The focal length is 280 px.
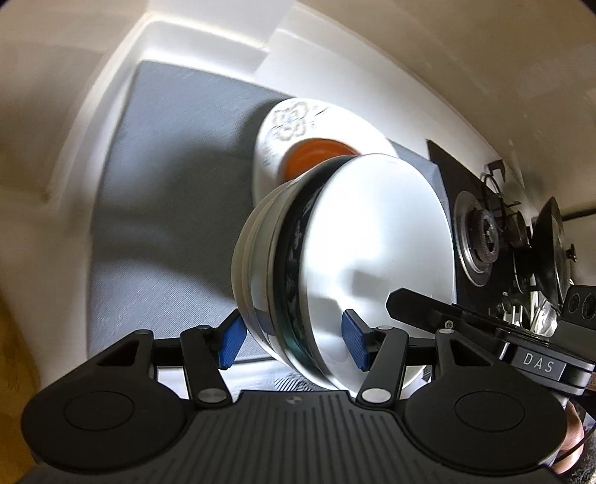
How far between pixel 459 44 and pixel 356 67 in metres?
0.200

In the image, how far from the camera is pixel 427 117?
0.504m

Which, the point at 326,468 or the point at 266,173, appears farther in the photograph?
the point at 266,173

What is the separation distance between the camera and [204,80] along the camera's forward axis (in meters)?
0.259

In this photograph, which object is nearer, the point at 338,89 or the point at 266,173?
the point at 266,173

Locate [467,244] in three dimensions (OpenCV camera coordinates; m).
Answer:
(0.337, -0.010, 0.476)

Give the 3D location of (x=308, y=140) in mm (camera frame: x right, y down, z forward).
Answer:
(14, -121, 297)

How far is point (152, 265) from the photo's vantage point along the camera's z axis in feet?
0.713

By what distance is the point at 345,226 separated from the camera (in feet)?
0.531

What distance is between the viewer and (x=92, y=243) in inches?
7.60

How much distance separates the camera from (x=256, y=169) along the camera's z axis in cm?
25.4

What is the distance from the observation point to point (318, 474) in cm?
3.6

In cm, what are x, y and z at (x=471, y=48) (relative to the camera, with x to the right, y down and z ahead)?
(30.8, -35.2, 32.1)

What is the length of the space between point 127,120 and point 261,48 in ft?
0.558

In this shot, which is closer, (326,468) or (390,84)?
(326,468)

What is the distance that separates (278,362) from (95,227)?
0.211 meters

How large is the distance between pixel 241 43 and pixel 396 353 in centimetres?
33.0

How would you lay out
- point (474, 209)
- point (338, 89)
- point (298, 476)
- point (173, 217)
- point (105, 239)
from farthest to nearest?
1. point (474, 209)
2. point (338, 89)
3. point (173, 217)
4. point (105, 239)
5. point (298, 476)

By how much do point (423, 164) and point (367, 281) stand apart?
0.362 m

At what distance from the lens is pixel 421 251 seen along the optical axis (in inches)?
6.77

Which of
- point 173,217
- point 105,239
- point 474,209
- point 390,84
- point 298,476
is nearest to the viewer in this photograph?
point 298,476

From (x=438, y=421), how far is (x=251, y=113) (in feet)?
1.042

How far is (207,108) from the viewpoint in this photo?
0.260 metres
